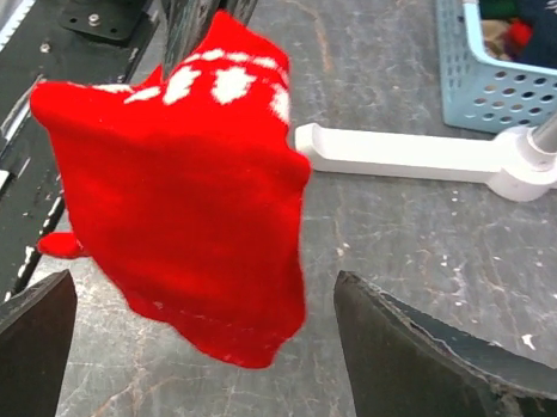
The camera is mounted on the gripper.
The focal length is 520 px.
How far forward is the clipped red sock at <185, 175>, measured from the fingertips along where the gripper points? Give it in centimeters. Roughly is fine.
Something like 1 centimetre.
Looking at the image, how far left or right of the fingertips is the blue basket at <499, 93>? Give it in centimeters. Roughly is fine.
For the blue basket at <499, 93>: 23 centimetres to the right.
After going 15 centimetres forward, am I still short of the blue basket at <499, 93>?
yes
